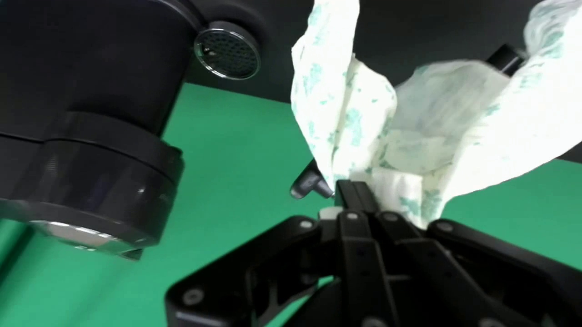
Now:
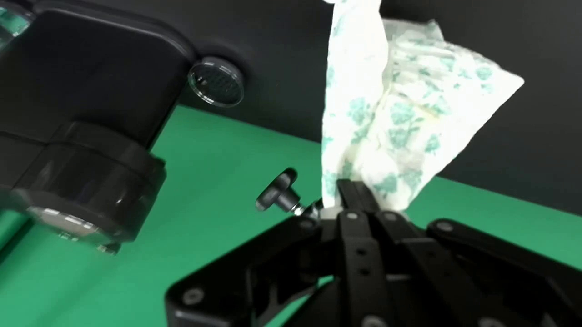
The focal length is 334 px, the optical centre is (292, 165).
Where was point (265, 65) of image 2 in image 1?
[283, 26]
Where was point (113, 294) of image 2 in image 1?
[138, 292]
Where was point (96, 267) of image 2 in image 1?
[116, 265]
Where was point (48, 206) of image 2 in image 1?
[55, 220]
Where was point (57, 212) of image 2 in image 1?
[66, 225]
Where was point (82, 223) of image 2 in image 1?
[98, 233]
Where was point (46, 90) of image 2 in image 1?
[32, 77]
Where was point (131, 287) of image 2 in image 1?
[155, 283]
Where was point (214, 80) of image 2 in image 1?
[225, 48]
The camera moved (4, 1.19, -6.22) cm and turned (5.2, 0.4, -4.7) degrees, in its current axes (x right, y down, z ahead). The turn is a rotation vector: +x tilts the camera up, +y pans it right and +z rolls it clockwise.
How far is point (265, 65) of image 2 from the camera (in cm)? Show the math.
Match in image 1: (283, 26)
Lens distortion: small
Without the rotation = (283, 26) rotated by (-5.2, -0.4, 4.7) degrees = (291, 60)
Parallax in x = 291 - 265 = 26 px
Pixels from centre = 291 - 292 = -1 px
Depth = (focal length × move right - pixels from centre × move ahead) / parallax = (334 × 4 - (-1) × (-6.22)) / 26 = (1336 - 6.22) / 26 = 1329.78 / 26 = 51.1 cm
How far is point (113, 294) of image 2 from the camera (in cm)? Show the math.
Match in image 1: (138, 292)
Lens distortion: small
Without the rotation = (138, 292) rotated by (-5.2, -0.4, 4.7) degrees = (118, 315)
Parallax in y = 315 - 294 = 21 px
Pixels from centre = 315 - 165 = 150 px
Depth = (focal length × move down - pixels from centre × move ahead) / parallax = (334 × 1.19 - 150 × (-6.22)) / 21 = (397.46 - (-933)) / 21 = 1330.46 / 21 = 63.4 cm
